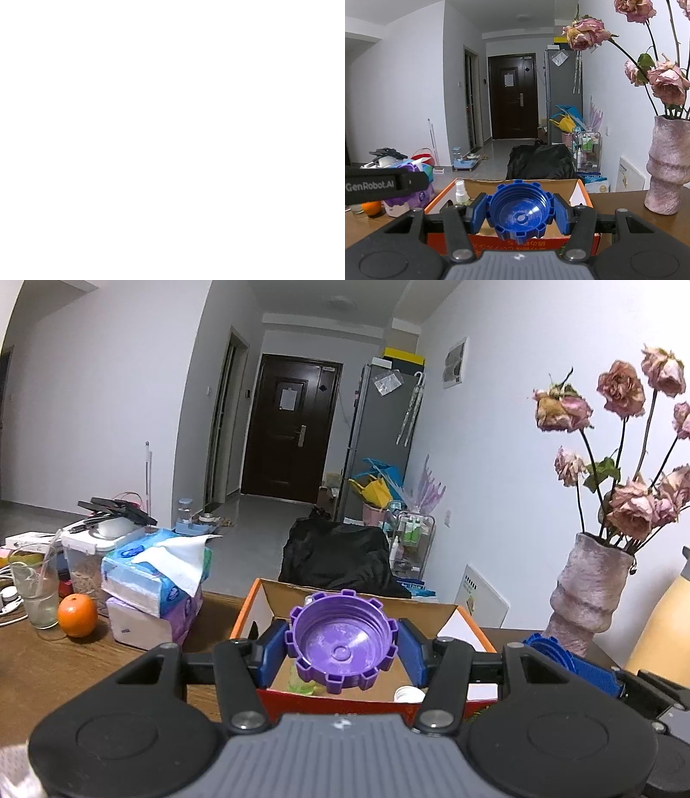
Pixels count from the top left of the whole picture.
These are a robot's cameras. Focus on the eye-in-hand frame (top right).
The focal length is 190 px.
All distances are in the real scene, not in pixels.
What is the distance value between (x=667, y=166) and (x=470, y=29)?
4.084 metres

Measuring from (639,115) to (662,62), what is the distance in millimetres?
946

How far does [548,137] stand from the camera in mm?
3113

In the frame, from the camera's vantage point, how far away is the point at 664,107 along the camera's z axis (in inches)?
29.30

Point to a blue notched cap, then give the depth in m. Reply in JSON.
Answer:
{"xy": [521, 214], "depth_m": 0.132}

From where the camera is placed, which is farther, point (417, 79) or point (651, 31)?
point (417, 79)

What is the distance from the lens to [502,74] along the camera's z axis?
15.063ft

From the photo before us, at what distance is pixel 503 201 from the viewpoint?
13.7 centimetres

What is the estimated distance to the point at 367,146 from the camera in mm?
2966

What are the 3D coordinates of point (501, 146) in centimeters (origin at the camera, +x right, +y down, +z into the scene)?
(-34.0, 13.4, 419.3)

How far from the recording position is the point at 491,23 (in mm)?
3666

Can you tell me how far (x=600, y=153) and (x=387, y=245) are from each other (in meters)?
2.054

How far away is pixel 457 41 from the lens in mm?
2917

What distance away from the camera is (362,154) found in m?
3.027

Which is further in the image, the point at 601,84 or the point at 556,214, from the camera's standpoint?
the point at 601,84

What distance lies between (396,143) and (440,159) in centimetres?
93.7

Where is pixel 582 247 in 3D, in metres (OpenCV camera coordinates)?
(0.023, 0.038, 0.058)

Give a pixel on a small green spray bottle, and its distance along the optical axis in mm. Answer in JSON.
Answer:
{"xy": [460, 194], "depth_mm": 344}

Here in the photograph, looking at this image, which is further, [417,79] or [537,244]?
[417,79]
